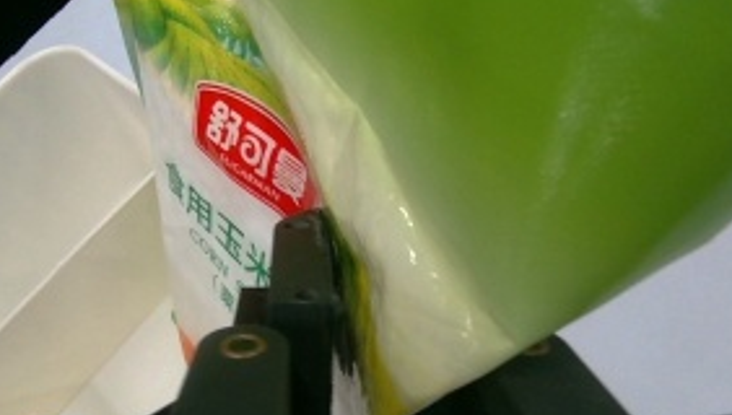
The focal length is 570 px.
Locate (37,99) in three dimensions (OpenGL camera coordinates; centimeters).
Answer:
(-13.9, 4.6, -23.0)

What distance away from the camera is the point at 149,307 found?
0.831 feet

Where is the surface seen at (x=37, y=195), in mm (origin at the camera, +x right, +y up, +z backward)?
(-150, 6, -245)

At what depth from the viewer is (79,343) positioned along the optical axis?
0.230m

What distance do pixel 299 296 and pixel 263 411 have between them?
2.3cm

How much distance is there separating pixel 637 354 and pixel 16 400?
0.812 ft

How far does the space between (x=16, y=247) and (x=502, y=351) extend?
9.79 inches

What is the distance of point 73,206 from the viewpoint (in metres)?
0.259

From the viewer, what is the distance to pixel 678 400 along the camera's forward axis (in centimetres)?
20.6

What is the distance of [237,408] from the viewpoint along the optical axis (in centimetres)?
5.8

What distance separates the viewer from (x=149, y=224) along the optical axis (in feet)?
0.746

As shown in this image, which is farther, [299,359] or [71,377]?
[71,377]

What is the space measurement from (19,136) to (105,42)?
15.7 centimetres

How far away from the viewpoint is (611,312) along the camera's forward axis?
226 millimetres

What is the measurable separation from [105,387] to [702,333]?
9.72 inches

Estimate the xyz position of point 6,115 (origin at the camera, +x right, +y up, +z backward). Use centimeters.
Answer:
(-14.9, 3.9, -22.4)

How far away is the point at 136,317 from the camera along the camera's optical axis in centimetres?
25.0

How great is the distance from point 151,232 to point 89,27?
22.1 centimetres

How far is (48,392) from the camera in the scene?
0.754ft
